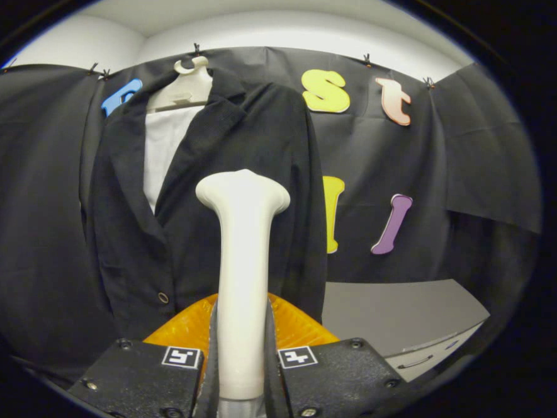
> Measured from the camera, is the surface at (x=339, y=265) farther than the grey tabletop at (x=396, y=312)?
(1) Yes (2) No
(1) Yes
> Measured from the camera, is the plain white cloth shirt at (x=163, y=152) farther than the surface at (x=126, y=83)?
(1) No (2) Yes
(1) No
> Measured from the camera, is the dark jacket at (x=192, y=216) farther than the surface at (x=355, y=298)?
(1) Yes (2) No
(2) No
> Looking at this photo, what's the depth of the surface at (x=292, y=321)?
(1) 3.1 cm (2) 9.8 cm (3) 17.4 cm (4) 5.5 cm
(2) 9.8 cm
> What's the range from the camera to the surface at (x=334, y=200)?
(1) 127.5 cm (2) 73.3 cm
(2) 73.3 cm
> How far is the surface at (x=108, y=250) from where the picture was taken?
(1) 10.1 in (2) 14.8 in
(1) 10.1 in
